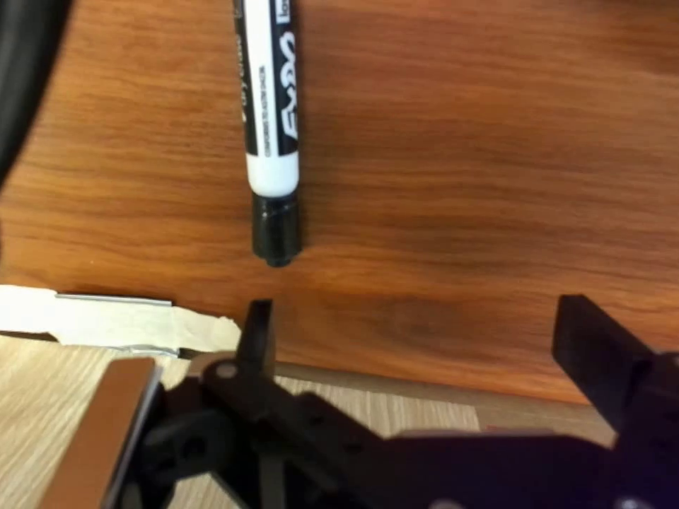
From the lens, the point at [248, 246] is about 20 cm away.
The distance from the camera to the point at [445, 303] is 20 cm.
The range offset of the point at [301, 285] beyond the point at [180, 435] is 10 cm.
